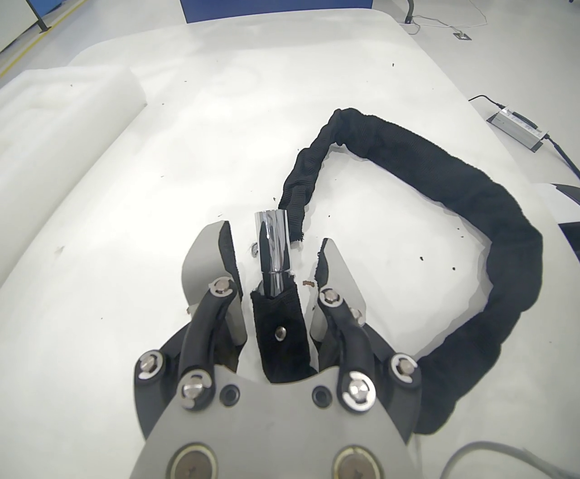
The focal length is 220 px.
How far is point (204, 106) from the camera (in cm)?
25.5
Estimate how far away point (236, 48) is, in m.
0.319
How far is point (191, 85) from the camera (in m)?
0.280
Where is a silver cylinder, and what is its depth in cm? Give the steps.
Pixel: (270, 222)
Endpoints: (269, 210), (279, 293)
Apparent size = √((279 − 269)² + (293 − 210)²) = 84 px
True size ≈ 4.7 cm
Distance = focal length × true size / apparent size = 220 × 4.7 / 84 = 12.3 cm
